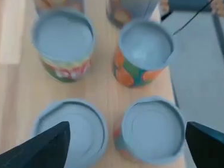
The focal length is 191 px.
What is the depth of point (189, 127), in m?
0.105
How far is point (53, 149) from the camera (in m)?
0.082
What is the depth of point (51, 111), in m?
0.170
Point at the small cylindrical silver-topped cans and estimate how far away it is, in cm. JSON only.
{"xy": [63, 38], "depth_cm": 19.2}
